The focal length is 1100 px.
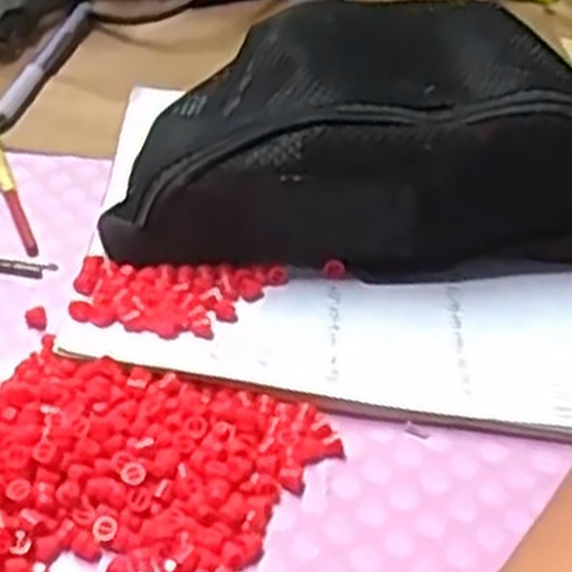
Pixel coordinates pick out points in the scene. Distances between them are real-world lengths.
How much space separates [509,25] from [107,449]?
310 mm

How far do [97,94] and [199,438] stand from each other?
0.309 meters

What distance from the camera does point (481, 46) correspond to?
571 mm

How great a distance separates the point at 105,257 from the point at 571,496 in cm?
27.9

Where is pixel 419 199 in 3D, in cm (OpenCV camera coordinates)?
(6.3, -4.1, 53.5)

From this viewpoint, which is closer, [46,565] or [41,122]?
[46,565]

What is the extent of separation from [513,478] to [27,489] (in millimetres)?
204

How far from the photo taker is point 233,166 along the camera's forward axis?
20.28 inches

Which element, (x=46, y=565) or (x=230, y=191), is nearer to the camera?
(x=46, y=565)

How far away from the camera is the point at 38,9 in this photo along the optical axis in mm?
742

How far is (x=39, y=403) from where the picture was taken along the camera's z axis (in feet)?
1.509

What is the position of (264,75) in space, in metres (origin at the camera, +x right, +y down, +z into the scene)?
(-0.012, -0.109, 0.570)

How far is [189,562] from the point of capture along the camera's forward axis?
1.366ft

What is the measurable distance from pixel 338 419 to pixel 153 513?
96 mm

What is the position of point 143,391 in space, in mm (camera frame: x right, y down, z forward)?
(-62, 46, 471)

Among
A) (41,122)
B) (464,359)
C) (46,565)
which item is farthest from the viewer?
(41,122)

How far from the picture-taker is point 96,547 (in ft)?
1.391

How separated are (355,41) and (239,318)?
16.5 centimetres

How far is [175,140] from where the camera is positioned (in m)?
0.568

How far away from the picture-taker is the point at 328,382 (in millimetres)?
497

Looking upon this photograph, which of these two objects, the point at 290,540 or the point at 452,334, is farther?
the point at 452,334

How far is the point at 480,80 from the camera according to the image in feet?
1.815

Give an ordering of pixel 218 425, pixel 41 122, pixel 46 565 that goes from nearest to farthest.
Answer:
1. pixel 46 565
2. pixel 218 425
3. pixel 41 122
